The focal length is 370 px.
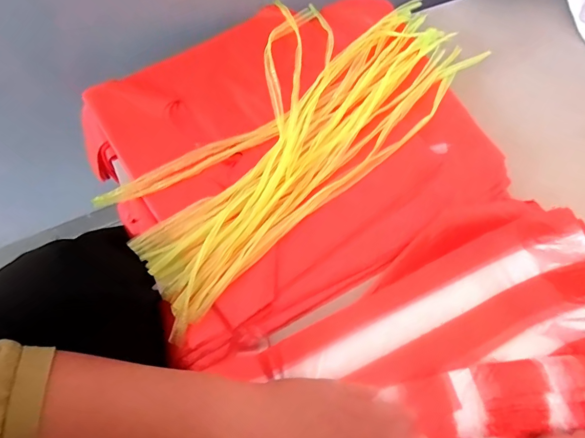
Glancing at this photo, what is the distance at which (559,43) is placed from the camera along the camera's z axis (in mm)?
637

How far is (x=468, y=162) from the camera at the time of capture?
482mm

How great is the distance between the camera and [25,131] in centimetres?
81.7

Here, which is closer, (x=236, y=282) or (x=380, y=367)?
(x=380, y=367)

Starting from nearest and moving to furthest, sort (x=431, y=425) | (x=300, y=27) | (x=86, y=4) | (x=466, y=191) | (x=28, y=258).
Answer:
(x=431, y=425)
(x=28, y=258)
(x=466, y=191)
(x=300, y=27)
(x=86, y=4)

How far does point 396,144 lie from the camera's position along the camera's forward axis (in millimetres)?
486

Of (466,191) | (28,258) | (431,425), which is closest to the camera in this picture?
(431,425)

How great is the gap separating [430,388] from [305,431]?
0.131 m

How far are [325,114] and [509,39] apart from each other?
41.1 cm

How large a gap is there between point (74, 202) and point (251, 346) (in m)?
0.940

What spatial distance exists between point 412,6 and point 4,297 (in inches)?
24.96

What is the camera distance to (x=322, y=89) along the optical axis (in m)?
0.509

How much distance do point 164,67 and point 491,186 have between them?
18.20 inches

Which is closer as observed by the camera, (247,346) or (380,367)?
(380,367)

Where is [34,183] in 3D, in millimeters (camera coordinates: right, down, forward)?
(-653, -91, 976)

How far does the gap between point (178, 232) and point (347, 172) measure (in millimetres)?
221

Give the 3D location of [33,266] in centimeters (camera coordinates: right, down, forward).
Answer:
(-26.3, 4.8, 39.4)

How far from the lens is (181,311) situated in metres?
0.405

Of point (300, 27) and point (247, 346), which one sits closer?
point (247, 346)

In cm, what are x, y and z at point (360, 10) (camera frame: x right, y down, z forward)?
(10.4, -31.6, 55.3)

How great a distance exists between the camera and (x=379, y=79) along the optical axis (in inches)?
19.89

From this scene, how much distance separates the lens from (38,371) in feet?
0.986

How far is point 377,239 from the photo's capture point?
1.495 feet
